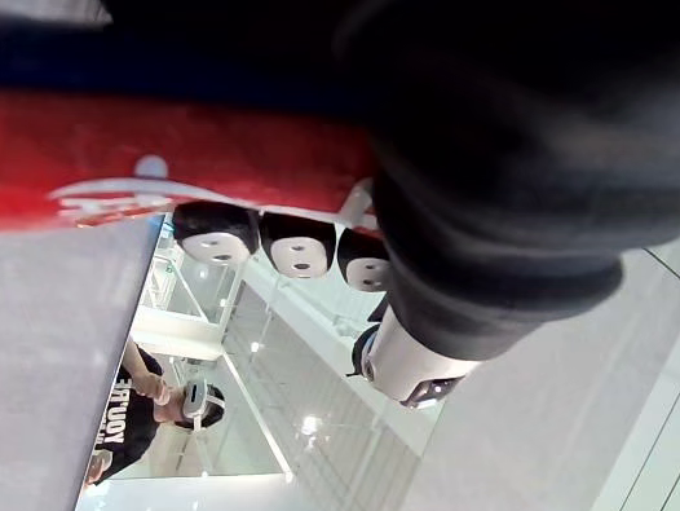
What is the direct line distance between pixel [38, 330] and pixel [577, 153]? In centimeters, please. 46.6 centimetres
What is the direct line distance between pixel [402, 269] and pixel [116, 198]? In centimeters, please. 6.2 centimetres
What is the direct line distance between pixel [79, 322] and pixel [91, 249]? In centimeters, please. 7.5 centimetres
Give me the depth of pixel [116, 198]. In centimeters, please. 8.6 centimetres
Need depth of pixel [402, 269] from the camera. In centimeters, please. 7.0 centimetres
